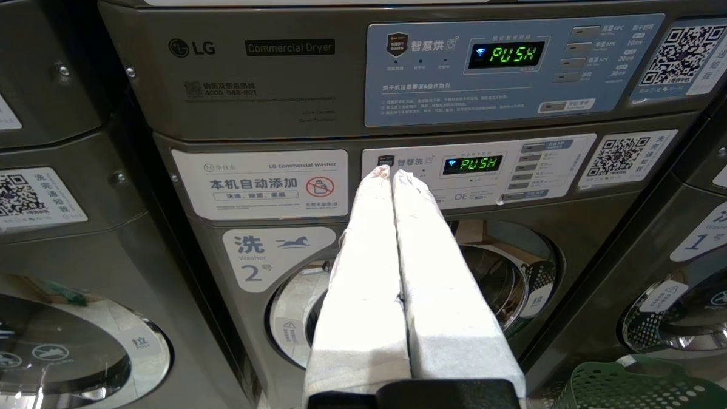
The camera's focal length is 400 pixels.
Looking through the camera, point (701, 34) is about 0.40 m away.
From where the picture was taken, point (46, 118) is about 0.39 m away.
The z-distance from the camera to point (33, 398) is 0.72 m.
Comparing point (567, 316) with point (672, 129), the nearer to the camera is point (672, 129).
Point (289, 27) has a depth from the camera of 0.34 m.
